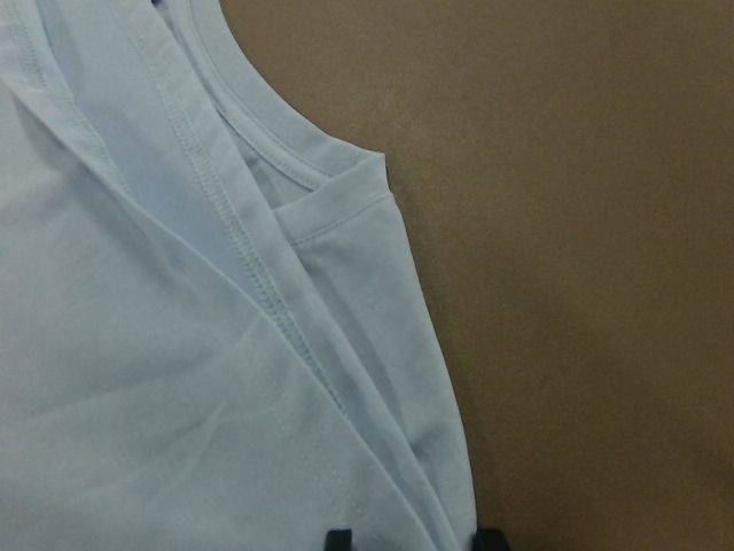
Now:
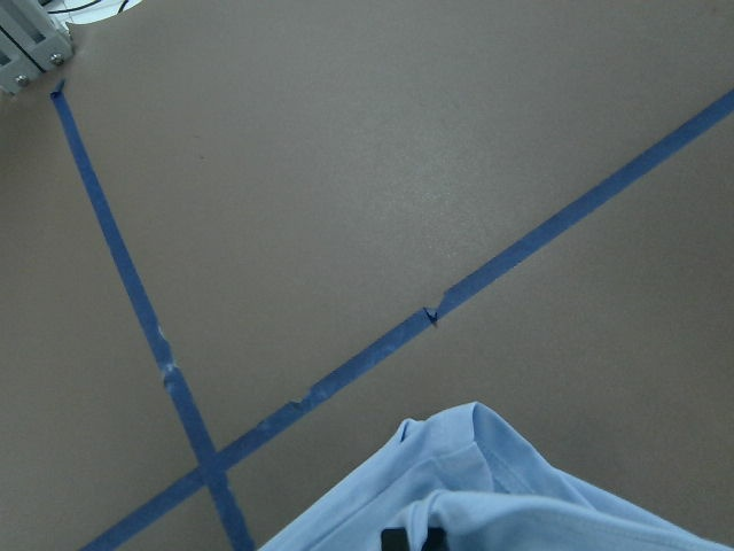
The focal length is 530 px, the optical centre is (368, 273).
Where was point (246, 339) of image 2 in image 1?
out of view
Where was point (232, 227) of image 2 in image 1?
out of view
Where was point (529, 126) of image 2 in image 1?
out of view
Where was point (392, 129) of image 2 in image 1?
out of view
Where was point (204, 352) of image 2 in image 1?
out of view
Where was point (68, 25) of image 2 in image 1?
out of view
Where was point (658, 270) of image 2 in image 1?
out of view
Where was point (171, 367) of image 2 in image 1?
out of view
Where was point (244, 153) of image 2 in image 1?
out of view
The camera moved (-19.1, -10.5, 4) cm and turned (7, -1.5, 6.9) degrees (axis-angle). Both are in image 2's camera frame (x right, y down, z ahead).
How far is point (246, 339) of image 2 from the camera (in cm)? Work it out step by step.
Match in image 1: out of view, so can't triangulate
Estimated depth ≈ 27.8 cm
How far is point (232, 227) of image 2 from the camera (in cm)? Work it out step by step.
Match in image 1: out of view, so can't triangulate
Estimated depth ≈ 31.7 cm
